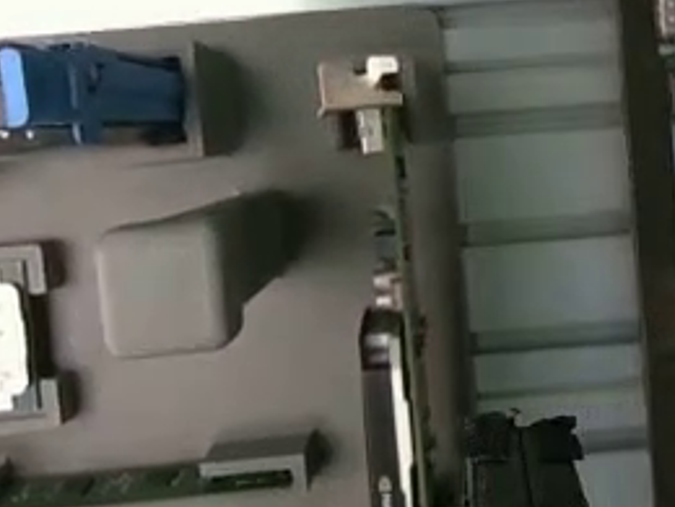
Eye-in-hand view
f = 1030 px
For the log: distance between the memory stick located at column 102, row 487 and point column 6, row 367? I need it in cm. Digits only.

5

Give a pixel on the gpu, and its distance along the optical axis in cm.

column 403, row 266, 29 cm

